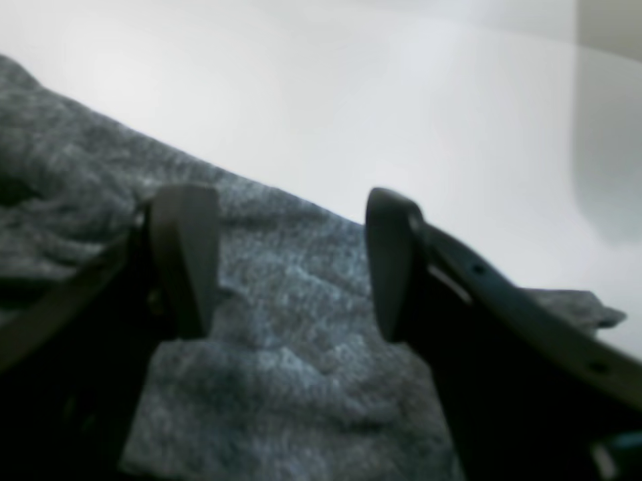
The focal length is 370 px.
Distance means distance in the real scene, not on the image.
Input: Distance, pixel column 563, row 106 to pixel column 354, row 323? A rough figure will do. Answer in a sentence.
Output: The 3D distance between pixel column 563, row 106 and pixel column 354, row 323 comes to 9 in.
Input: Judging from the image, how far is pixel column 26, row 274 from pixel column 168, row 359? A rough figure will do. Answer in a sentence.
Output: The segment joining pixel column 26, row 274 and pixel column 168, row 359 has a length of 2 in.
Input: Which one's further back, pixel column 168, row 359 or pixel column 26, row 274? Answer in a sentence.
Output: Between pixel column 168, row 359 and pixel column 26, row 274, the greater distance from the camera belongs to pixel column 168, row 359.
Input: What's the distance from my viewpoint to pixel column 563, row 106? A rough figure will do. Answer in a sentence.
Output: The camera sees pixel column 563, row 106 at a depth of 10 in.
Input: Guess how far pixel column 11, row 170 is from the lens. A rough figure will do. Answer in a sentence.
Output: The z-distance from the camera to pixel column 11, row 170 is 5 in.
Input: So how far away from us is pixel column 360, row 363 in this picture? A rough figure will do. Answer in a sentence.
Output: Pixel column 360, row 363 lies at roughly 6 in from the camera.
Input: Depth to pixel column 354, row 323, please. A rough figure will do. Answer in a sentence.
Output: Along the camera's viewing axis, pixel column 354, row 323 is 6 in out.
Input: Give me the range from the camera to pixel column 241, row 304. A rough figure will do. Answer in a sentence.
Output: Measured from the camera, pixel column 241, row 304 is 6 in away.
